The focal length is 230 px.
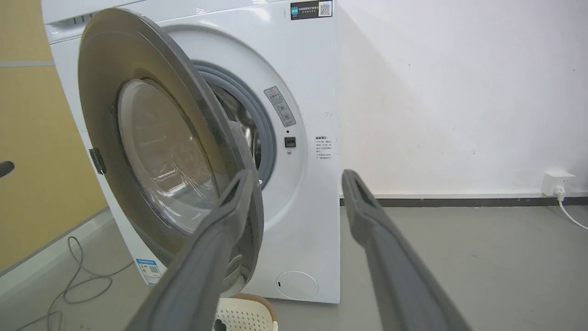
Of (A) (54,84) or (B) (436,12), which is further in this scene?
(A) (54,84)

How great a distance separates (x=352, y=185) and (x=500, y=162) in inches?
44.75

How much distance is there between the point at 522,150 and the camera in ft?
2.805

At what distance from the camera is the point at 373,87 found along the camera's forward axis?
0.848 meters

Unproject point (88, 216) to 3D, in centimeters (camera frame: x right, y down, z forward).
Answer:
(-95.5, 24.6, 102.3)

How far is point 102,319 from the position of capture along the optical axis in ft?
2.087

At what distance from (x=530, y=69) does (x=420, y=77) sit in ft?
1.253

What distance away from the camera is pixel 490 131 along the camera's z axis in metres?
0.847

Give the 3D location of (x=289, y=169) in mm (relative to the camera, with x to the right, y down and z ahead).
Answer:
(-7, 12, 485)

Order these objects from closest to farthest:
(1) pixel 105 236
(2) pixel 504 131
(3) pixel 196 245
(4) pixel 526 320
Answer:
(3) pixel 196 245
(4) pixel 526 320
(2) pixel 504 131
(1) pixel 105 236

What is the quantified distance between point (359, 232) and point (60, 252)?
1.360 metres

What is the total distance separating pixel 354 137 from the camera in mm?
930

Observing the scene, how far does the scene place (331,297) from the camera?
59.7 centimetres

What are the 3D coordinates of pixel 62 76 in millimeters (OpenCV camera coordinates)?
(-509, -195, 472)

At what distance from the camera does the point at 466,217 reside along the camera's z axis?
0.910 metres

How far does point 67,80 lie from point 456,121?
1.190m

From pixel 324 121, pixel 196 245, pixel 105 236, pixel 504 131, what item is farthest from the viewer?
pixel 105 236

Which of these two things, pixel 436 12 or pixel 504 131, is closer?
pixel 436 12

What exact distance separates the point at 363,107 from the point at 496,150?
0.563 meters

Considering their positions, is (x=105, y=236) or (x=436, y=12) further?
(x=105, y=236)

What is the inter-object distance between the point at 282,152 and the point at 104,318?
2.434ft

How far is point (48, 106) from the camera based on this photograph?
870 millimetres

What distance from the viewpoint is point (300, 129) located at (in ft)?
1.457
